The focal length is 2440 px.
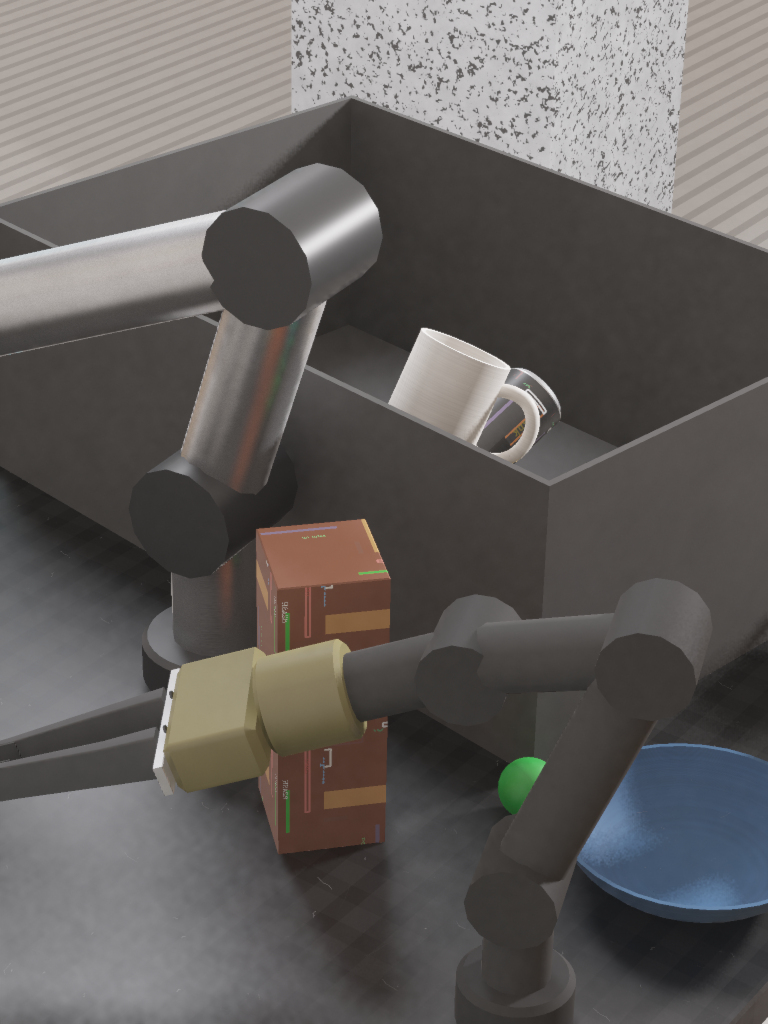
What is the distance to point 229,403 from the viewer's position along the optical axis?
156.8cm

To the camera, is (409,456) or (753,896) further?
(409,456)

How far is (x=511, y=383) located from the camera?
178.6 cm

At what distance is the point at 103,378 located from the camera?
1833 millimetres

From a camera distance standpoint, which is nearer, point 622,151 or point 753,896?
point 753,896

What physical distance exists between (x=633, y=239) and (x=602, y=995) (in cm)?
71.6

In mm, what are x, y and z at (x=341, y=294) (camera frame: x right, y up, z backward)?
(-38, 197, -2207)

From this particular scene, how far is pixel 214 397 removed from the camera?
1.573m

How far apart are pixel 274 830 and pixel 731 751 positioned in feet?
0.986

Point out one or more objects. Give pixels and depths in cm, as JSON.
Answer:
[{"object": "mug", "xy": [460, 390], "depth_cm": 168.5}]

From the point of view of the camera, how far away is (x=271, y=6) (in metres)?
6.037

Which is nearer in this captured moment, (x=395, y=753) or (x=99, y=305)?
(x=99, y=305)

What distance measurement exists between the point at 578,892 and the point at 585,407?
620mm

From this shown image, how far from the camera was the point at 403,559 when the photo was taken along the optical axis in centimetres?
164.2

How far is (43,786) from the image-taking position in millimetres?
1406

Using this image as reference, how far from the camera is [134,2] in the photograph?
604.6 cm

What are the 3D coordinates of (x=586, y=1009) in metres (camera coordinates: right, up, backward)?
(0.118, -0.289, -1.417)

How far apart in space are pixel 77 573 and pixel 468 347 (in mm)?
348
